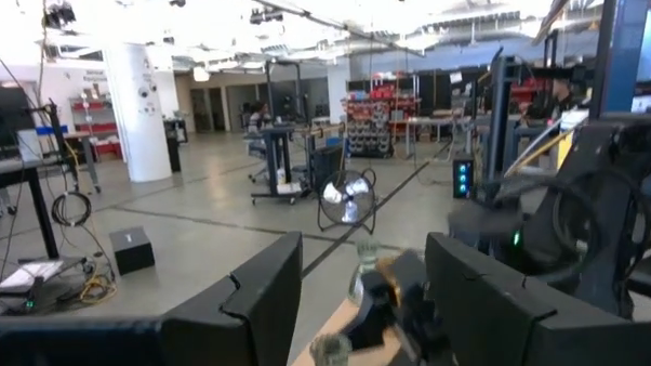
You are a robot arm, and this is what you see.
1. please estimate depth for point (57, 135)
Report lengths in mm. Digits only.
2653
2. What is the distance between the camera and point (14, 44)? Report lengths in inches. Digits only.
190
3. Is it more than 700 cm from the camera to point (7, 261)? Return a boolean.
False
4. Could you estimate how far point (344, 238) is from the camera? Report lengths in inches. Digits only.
130
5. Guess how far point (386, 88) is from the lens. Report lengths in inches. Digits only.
235
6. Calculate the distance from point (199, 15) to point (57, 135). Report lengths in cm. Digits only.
383
